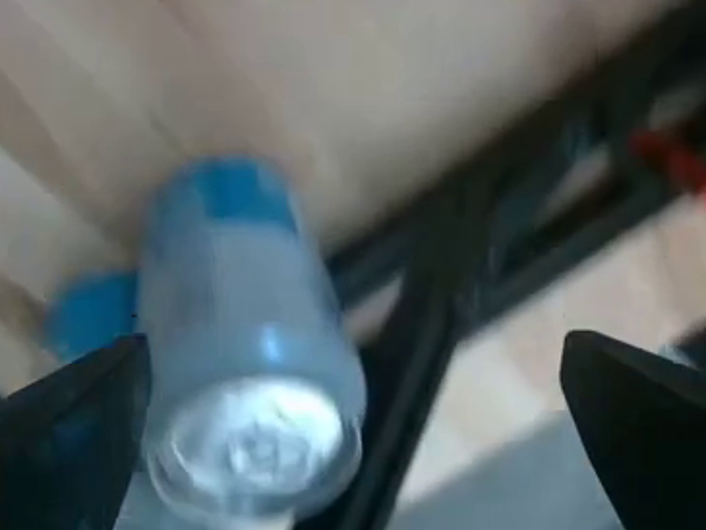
What depth would a depth sensor at the camera report for the point at (374, 401)? Roughly is fine.

22 cm

the camera and the point at (459, 306) less than 51 cm apart? Reply YES or NO.

YES

Estimate how far the point at (28, 43) lies from the point at (459, 306) in the physical scene. Roughly is fine.

18 cm

How far off is the point at (571, 229) from whoever took this picture? Roughly is fine.

29 cm

distance camera the point at (544, 144)
Roughly is fine.

26 cm

Could you check which is nearer to the camera, the point at (405, 147) or the point at (28, 43)?

the point at (28, 43)

Guess how far the point at (465, 441) is from the lens. Roughly is fine.

40 cm

